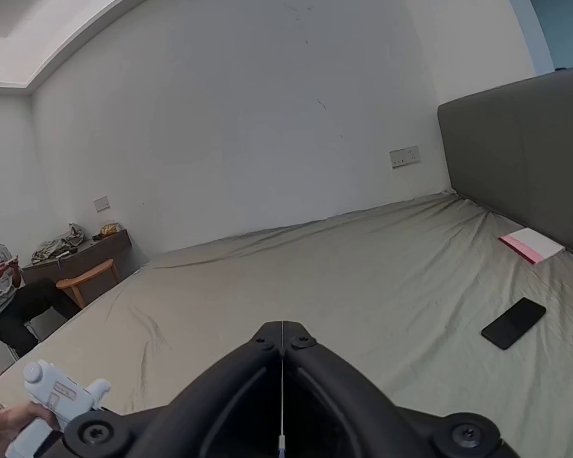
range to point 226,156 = 5.1 ft.
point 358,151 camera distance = 4.7 ft.
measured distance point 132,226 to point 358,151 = 5.5 ft.
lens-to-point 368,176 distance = 4.8 ft.
